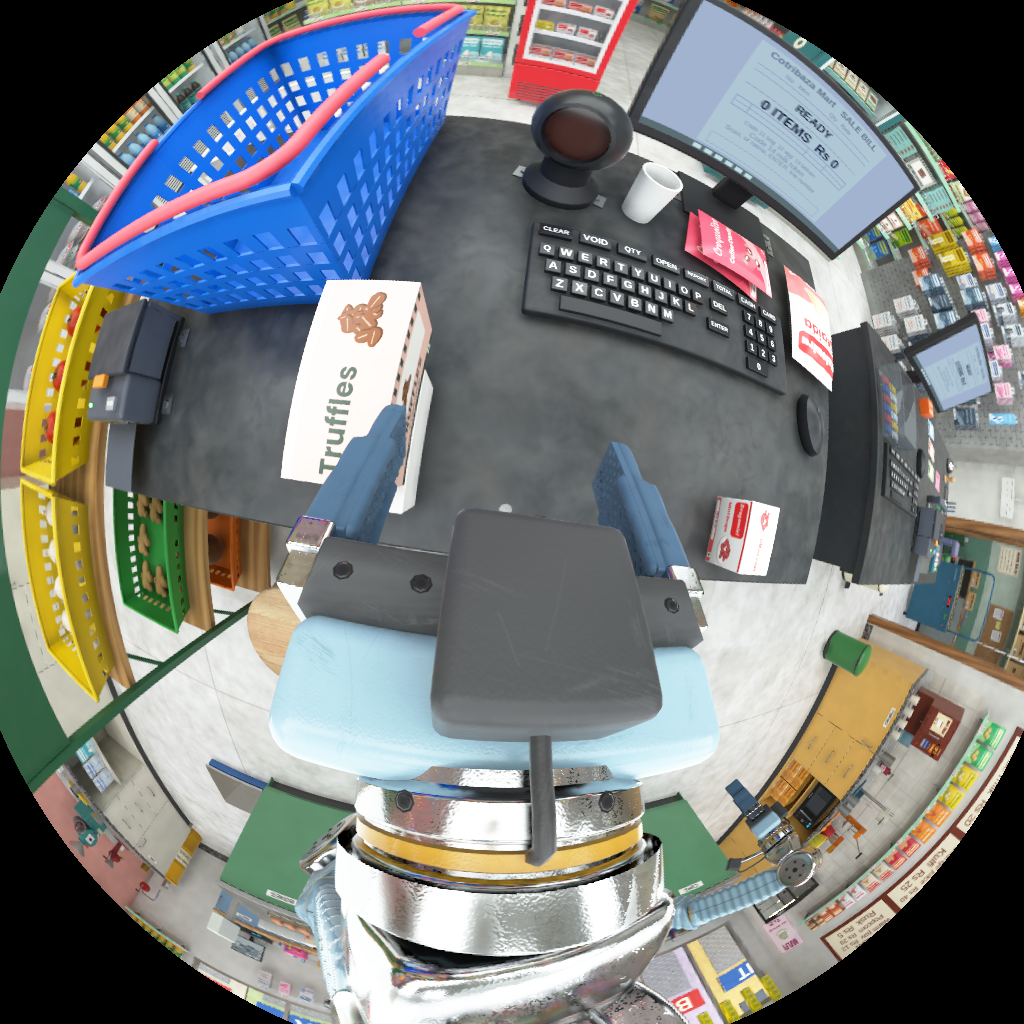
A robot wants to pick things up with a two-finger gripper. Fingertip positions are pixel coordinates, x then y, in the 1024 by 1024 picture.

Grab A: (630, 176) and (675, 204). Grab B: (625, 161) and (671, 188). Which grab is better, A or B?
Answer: A

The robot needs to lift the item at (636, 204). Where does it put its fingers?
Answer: [[628, 173], [677, 205]]

